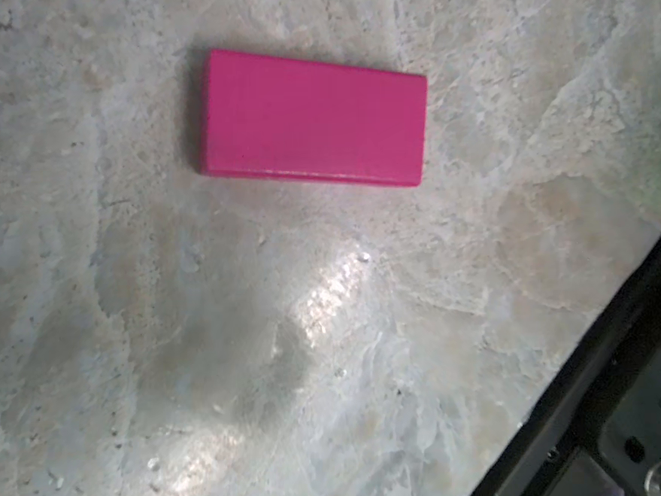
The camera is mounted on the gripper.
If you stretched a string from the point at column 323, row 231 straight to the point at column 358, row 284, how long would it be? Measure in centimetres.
~1.9 cm

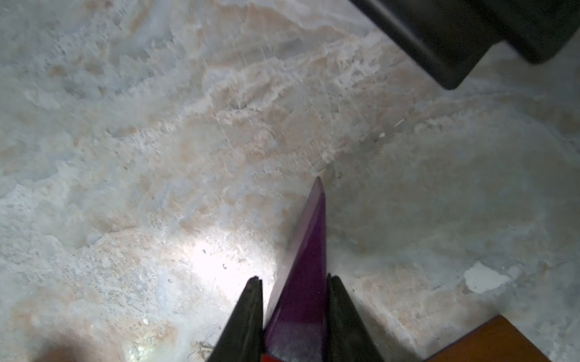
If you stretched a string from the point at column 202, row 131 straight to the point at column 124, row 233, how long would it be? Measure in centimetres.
~5.9 cm

